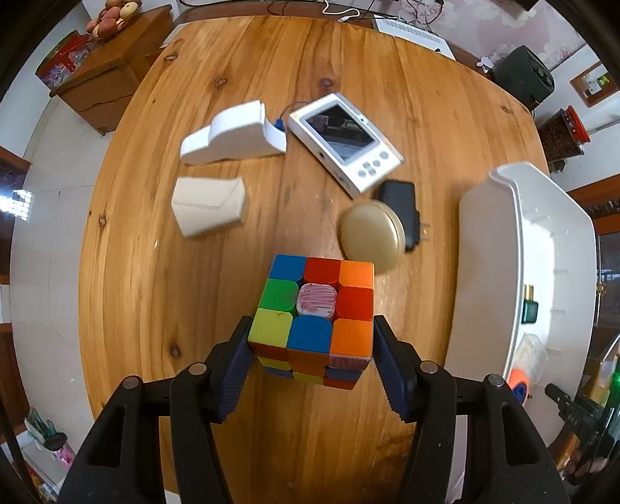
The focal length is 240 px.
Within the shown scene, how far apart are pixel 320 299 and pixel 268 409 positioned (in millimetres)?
136

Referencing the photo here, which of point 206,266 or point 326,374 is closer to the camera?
point 326,374

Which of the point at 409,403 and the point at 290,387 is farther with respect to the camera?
the point at 290,387

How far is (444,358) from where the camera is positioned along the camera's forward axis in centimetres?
19.2

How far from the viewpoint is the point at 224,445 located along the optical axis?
0.16 metres

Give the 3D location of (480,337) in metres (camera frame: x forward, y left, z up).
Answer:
(0.147, -0.135, -0.066)

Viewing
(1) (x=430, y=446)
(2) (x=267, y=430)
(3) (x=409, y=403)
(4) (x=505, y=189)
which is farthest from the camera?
(2) (x=267, y=430)

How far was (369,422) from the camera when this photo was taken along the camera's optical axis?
178 mm

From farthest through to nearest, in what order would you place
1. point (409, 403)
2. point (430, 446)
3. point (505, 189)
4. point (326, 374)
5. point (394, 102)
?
point (394, 102) → point (505, 189) → point (326, 374) → point (409, 403) → point (430, 446)

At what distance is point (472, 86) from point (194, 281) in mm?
454

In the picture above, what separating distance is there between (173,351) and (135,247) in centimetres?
9.8

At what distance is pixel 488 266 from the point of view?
0.501 feet

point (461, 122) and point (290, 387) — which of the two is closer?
point (290, 387)

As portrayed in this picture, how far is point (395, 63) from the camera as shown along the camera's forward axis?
0.23m

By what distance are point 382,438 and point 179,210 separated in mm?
274

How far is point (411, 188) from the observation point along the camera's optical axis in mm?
181

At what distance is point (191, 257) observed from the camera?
0.591 feet

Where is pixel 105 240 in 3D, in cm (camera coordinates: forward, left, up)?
(17.1, 19.8, 1.3)

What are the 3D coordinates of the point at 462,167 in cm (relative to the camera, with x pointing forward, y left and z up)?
(21.8, -16.9, 9.6)

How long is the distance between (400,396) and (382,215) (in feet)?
0.36

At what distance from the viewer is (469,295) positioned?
173mm

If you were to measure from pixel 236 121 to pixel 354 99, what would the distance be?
0.456ft

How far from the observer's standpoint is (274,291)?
11.3cm
